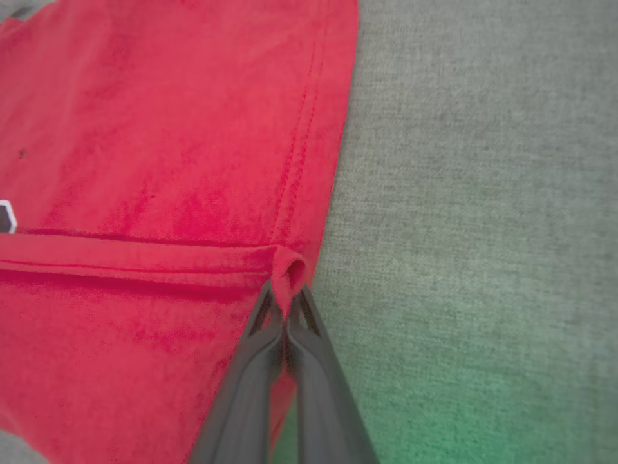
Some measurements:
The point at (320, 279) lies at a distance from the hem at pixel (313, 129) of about 2.2 inches.
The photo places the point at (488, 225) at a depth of 4.0 inches.
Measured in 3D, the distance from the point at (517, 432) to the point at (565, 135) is 3.6 inches.
